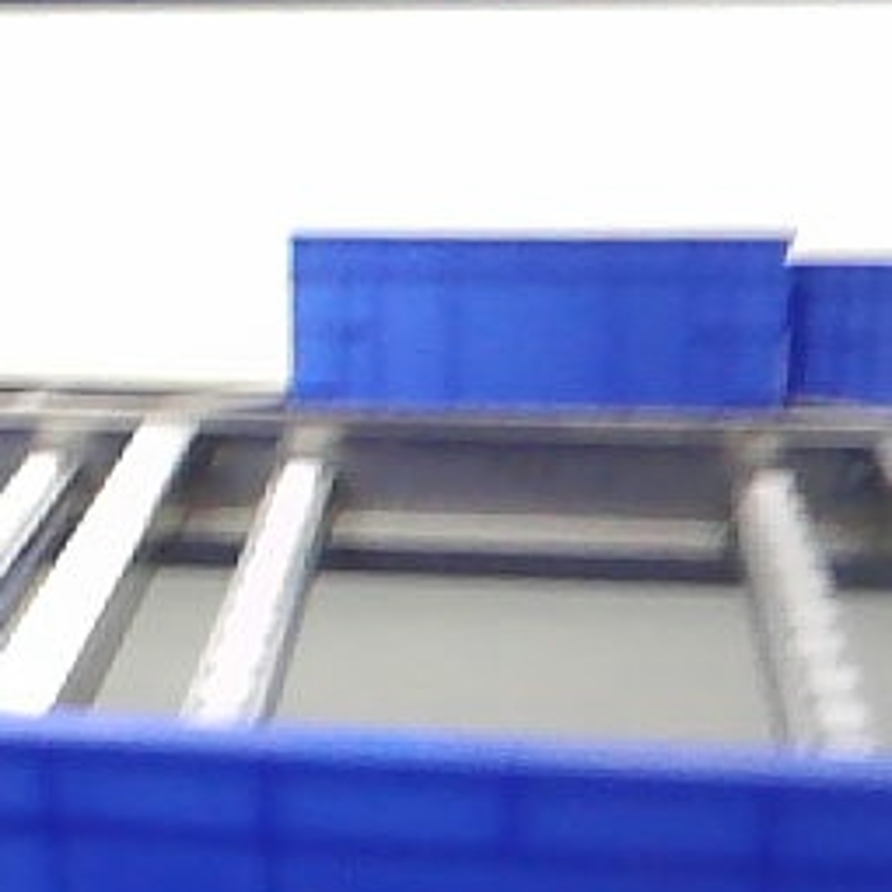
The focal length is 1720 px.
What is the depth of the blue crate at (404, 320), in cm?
146.4
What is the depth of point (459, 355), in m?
1.503
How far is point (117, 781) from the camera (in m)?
0.495
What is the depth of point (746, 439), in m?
1.117
